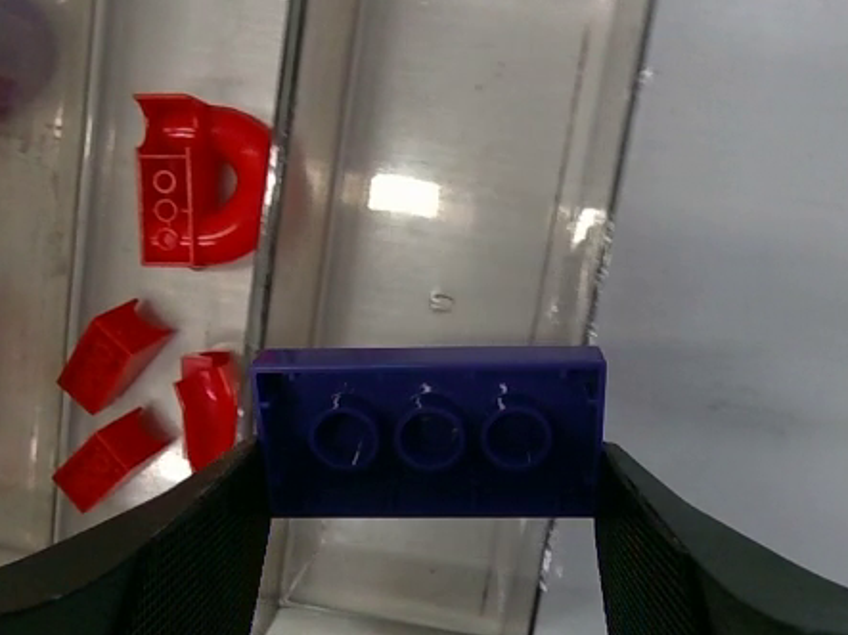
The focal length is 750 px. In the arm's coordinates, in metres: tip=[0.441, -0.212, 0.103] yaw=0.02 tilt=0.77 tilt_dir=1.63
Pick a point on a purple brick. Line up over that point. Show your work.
Purple brick: pixel (429, 431)
Spot straight below the gripper: (434, 453)
Error right in the image ≈ 0.001 m
Error up in the image ≈ 0.008 m
Image right, in the arm's axes = (cos(yaw), sin(yaw)) = (cos(0.02), sin(0.02)) = (1.000, 0.020)
Image up, in the arm's axes = (-sin(yaw), cos(yaw)) = (-0.020, 1.000)
Move = error right × image right + error up × image up = 0.001 × (1.000, 0.020) + 0.008 × (-0.020, 1.000) = (0.001, 0.008) m
Goal = tip + move = (0.441, -0.212) + (0.001, 0.008) = (0.442, -0.204) m
Distance to move = √(0.001² + 0.008²) = 0.008 m
Already lined up (within 0.02 m)? 0.008 < 0.02, so yes
